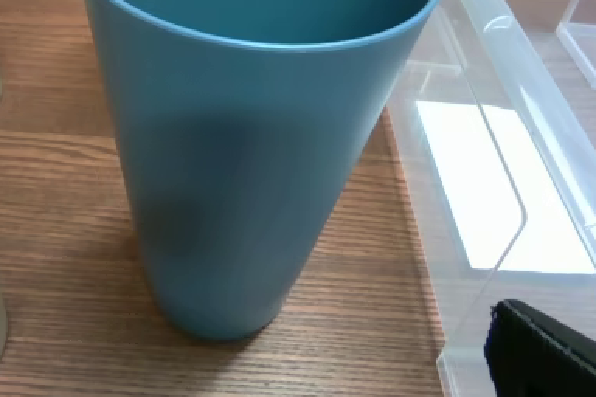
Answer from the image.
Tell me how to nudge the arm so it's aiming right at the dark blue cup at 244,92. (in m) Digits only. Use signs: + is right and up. (0.001, 0.035)
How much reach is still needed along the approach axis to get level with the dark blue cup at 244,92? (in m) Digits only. 0.028
